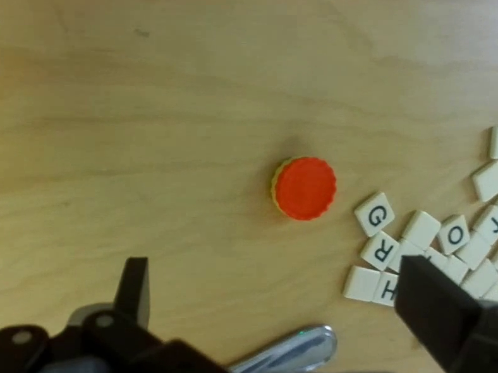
Operator: Where, right or left, would the letter tiles at column 453, row 235 be in a top-bottom flipped copy of the picture?
Robot: right
Operator: To centre the letter tiles at column 453, row 235, which direction would be productive to pan, right or left?
Robot: right
